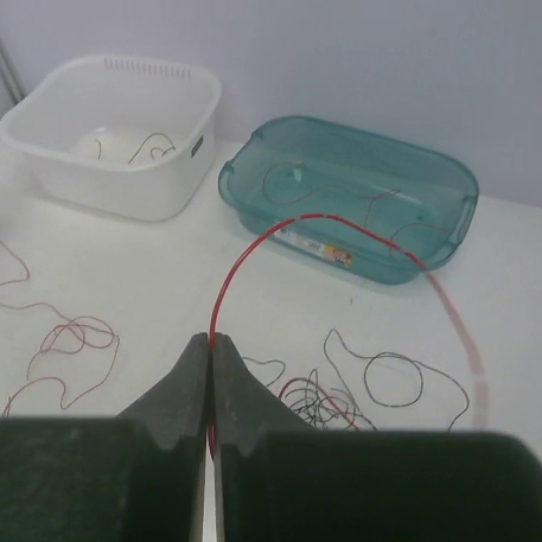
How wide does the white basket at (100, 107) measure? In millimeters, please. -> My estimate is 363 mm.
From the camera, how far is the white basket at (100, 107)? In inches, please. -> Close to 36.3 in.
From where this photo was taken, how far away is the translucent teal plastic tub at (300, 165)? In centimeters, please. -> About 84.6 cm.
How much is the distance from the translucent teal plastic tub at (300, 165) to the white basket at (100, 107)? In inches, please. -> They're about 16.4 in apart.
